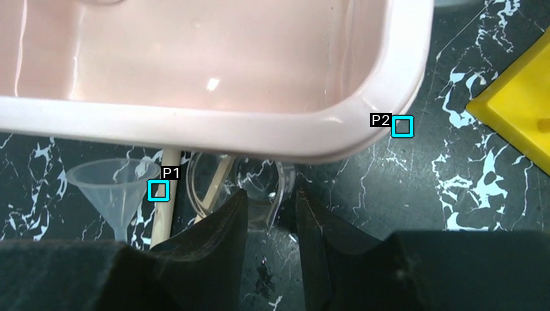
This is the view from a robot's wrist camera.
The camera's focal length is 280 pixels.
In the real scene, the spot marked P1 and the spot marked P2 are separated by 19.7 centimetres, point to point.
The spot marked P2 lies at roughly 20.5 centimetres from the camera.
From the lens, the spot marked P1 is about 23.2 centimetres away.
